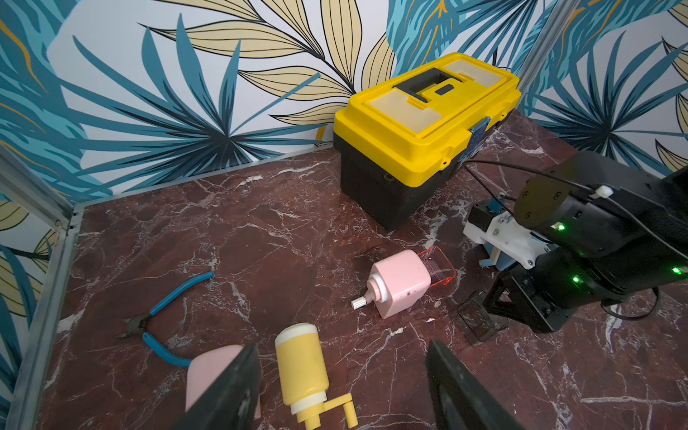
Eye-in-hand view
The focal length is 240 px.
Input: Which is closer to the end-of-arm tool, the yellow sharpener at pixel [304, 381] or the pink sharpener at pixel [402, 276]?
Output: the yellow sharpener
